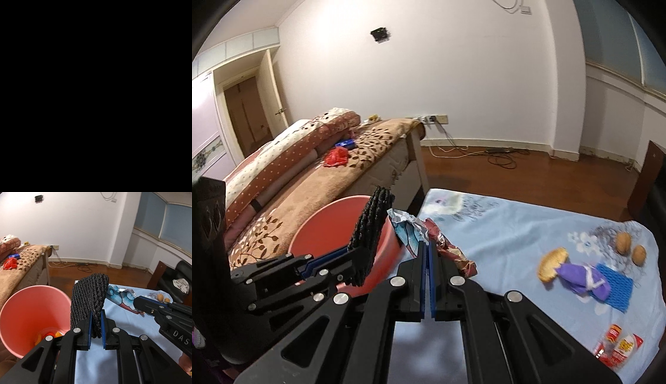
- What's the distance from my viewpoint to the red crumpled bag at (336, 157)?
- That's 56.3 cm.
- Is the camera closer to the crumpled wrapper at (417, 233) than to the bin at (331, 231)? True or false?
- true
- Would you say the blue packet at (346, 143) sits under 100 cm away from the camera? True or false?
- true
- What's the camera depth reading for the point at (336, 243)?
- Around 37.5 cm.
- Estimate the camera's range to the point at (391, 286).
- That's 7.1 cm.
- Need depth of the mat at (371, 231) from the camera.
- About 15.0 cm from the camera.
- In this picture, how far from the camera is the point at (468, 240)?
- The depth is 27.9 cm.
